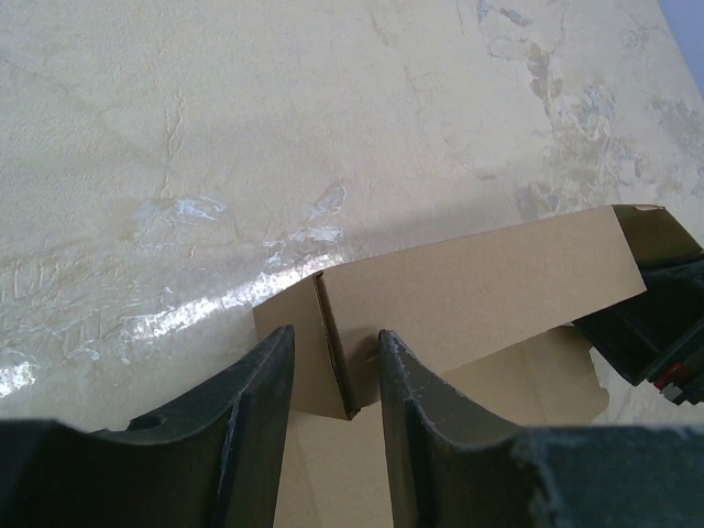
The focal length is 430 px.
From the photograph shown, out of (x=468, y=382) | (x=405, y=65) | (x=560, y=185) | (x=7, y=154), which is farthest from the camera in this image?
(x=560, y=185)

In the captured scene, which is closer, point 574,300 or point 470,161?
point 574,300

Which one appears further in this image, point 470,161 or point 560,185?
point 560,185

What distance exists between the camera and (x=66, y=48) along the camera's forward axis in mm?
210

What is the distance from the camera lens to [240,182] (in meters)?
0.235

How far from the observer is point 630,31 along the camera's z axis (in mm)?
476

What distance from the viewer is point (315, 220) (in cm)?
25.0

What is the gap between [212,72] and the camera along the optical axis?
24.2cm

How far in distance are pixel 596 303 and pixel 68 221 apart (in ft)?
0.813

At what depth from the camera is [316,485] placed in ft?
0.702

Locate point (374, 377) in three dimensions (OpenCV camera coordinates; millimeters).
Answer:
(5, 38, 147)

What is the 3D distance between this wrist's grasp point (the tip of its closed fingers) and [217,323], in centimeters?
9.0

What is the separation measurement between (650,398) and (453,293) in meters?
0.288

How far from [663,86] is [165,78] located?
20.70 inches

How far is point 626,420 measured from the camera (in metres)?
0.329

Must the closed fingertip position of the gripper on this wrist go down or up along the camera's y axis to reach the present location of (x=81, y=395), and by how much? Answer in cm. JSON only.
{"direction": "down", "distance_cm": 3.0}

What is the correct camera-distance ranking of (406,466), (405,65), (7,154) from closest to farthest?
(406,466) < (7,154) < (405,65)

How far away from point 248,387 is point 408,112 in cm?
25.5

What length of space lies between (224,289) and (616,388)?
305 millimetres

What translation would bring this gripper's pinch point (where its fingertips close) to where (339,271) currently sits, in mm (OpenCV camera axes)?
(1, -23, 4)

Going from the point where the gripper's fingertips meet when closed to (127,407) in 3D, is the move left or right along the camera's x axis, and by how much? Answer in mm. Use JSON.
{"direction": "left", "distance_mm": 95}

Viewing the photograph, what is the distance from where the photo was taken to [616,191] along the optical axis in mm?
392

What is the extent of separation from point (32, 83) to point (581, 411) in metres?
0.386

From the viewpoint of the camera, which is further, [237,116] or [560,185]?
[560,185]

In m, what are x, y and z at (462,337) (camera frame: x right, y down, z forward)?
(0.040, 0.027, 0.165)

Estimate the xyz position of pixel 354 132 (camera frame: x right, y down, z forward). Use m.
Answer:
(-0.003, -0.087, 0.276)

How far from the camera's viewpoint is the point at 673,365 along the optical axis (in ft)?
0.746
